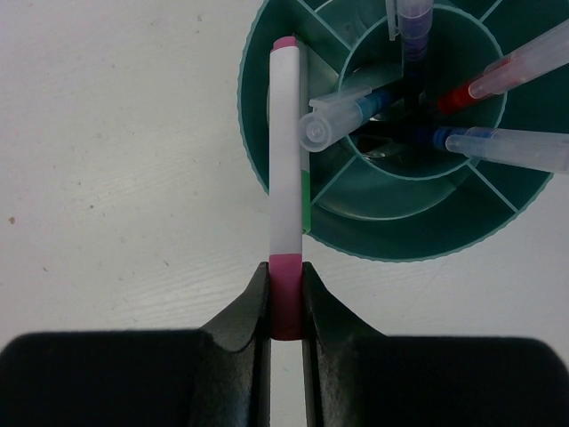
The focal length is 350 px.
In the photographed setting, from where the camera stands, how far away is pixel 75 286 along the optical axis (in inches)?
11.54

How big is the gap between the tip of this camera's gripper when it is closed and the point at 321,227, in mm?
45

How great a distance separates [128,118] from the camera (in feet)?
0.838

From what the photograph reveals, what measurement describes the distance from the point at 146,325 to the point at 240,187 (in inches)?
5.80

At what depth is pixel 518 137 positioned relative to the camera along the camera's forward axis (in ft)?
0.358

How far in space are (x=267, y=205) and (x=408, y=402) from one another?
0.778 ft

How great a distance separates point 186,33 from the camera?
239mm

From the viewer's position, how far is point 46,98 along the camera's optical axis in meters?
0.256

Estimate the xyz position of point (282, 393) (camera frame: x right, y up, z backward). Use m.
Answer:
(-0.008, -0.153, -0.305)

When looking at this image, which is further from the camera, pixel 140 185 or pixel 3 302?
pixel 3 302

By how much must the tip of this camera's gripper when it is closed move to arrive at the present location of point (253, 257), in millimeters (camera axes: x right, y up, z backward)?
(-28, -12, -126)

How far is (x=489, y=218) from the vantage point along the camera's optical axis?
172 mm

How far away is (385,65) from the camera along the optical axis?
0.492 ft

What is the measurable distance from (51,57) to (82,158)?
73mm

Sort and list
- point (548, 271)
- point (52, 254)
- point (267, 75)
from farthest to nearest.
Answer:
point (52, 254)
point (548, 271)
point (267, 75)

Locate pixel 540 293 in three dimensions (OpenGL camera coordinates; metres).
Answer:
(0.192, -0.057, -0.267)

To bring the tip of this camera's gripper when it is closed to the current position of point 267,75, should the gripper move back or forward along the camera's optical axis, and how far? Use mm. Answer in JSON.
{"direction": "forward", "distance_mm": 20}

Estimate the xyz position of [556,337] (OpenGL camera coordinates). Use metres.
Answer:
(0.211, -0.095, -0.275)

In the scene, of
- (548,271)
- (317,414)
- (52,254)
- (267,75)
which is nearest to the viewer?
(317,414)

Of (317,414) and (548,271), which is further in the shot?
(548,271)

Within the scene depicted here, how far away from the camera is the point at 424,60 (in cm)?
13.7

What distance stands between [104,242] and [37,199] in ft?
0.203

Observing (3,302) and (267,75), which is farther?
(3,302)

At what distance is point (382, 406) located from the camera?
3.5 centimetres

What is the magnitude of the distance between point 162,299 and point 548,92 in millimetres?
290

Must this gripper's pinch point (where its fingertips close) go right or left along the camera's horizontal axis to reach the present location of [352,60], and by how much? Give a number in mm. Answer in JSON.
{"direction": "right", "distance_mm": 25}
